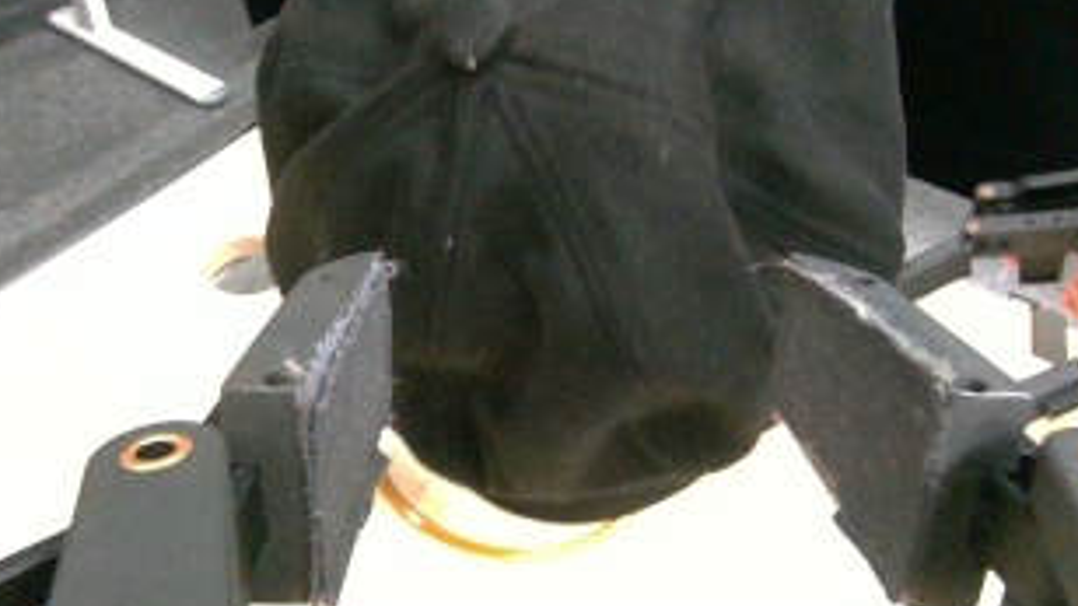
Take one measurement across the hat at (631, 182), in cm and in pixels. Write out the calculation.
Physical span ≈ 17.9 cm
Opposite edges: (274, 182), (901, 182)
Span in pixels = 901 − 274 = 627 px
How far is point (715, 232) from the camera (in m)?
0.178
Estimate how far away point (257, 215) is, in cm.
47.5
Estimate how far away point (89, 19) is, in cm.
165.7
